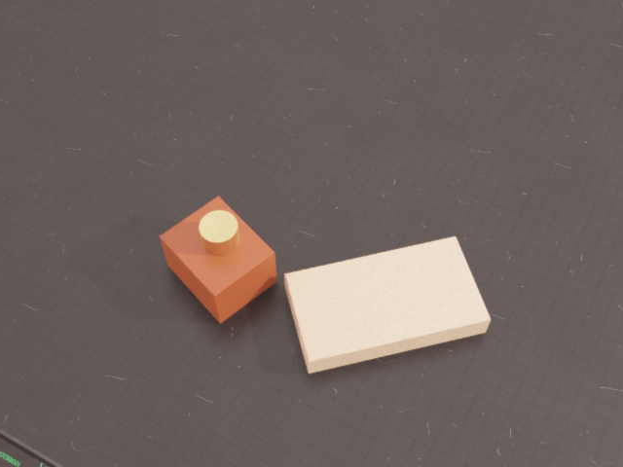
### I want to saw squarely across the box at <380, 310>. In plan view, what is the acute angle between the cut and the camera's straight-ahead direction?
14 deg.

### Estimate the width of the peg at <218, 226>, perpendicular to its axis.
0.027 m.

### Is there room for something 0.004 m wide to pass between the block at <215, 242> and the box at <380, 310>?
Yes.

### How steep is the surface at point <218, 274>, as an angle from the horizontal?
0 deg.

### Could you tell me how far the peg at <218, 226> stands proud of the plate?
0.019 m.

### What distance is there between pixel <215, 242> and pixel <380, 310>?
0.126 m.

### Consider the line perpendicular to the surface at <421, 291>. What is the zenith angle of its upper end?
0 deg.

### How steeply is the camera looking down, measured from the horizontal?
57 deg.

